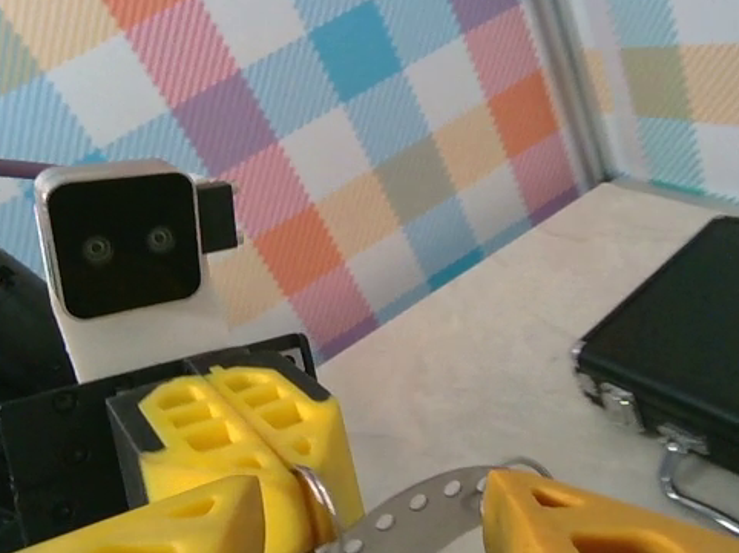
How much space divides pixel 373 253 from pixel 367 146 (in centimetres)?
13.8

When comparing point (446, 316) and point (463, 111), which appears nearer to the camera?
point (446, 316)

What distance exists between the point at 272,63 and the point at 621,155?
0.48 m

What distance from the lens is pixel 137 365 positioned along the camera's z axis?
0.607ft

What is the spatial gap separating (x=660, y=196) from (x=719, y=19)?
0.22 meters

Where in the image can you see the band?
(446, 515)

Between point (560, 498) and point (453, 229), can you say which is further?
point (453, 229)

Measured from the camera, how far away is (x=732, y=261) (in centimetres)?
48.0

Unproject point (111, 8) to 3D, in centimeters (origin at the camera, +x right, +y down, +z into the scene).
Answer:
(-26.0, -27.0, 60.0)

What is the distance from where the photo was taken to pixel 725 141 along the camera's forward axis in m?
0.65

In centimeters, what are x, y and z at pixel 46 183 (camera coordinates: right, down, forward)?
(-8.7, -2.5, 16.0)

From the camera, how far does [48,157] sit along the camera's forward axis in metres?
0.62

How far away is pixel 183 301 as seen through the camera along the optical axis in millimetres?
188

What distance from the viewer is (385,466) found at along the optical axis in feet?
1.82

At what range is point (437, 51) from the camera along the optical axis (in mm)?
736

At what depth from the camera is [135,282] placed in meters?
0.18

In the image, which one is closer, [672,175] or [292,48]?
[292,48]

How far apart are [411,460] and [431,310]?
230 mm
